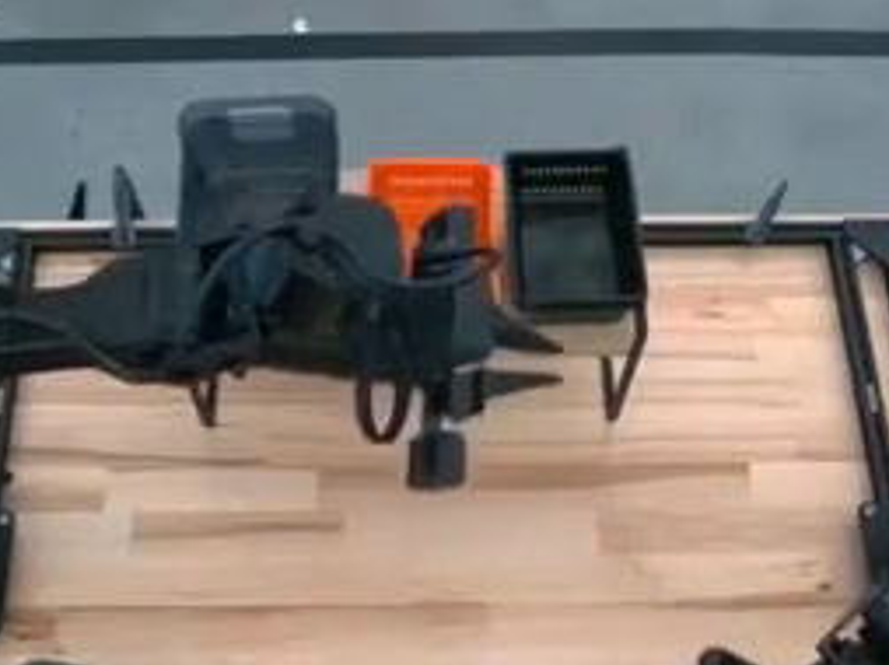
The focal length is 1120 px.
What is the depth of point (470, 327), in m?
0.639
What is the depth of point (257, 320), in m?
0.625
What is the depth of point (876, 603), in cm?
70.3
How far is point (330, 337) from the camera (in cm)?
66.7
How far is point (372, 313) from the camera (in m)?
0.677
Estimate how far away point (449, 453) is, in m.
0.676
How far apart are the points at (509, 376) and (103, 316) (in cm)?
25.5
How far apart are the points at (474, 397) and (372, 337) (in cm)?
7.7
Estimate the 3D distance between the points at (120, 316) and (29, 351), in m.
0.058
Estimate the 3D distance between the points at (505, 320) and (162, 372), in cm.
22.3
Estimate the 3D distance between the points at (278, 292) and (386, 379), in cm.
10.3
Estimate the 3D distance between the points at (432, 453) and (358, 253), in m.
0.142
